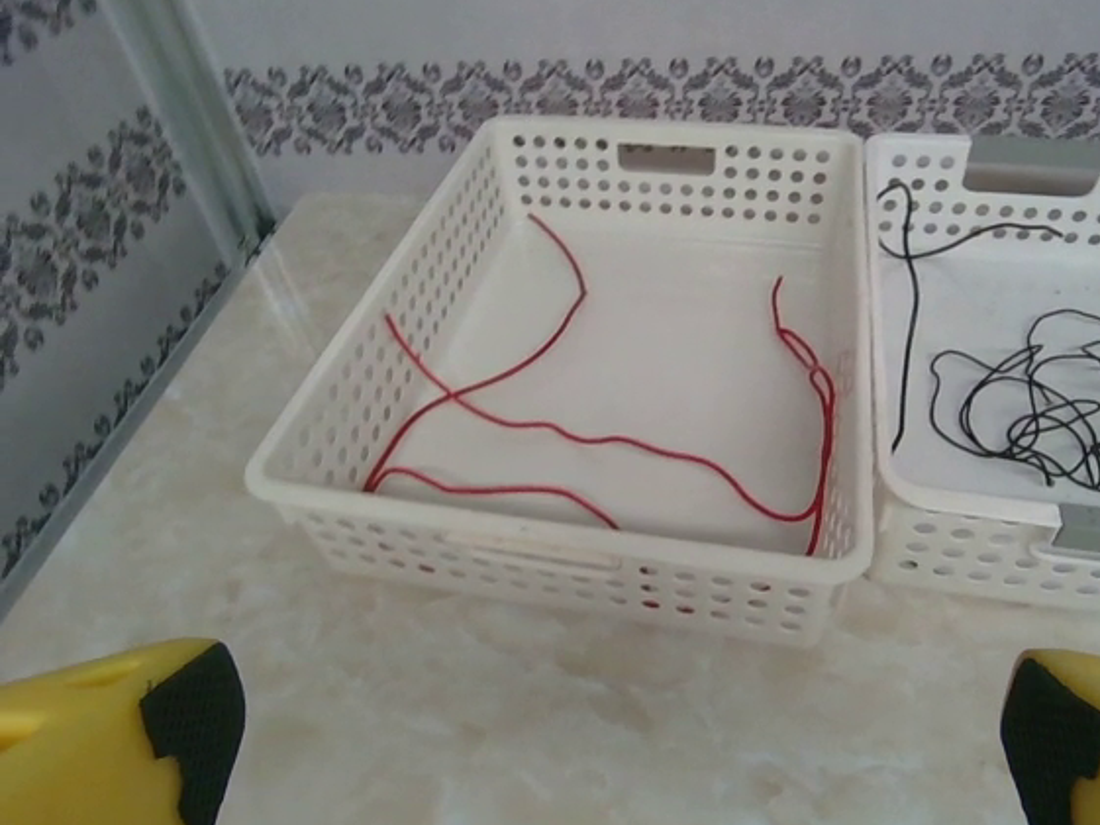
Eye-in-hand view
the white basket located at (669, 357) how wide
approximately 252 millimeters

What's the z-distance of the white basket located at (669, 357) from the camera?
approximately 470 millimeters

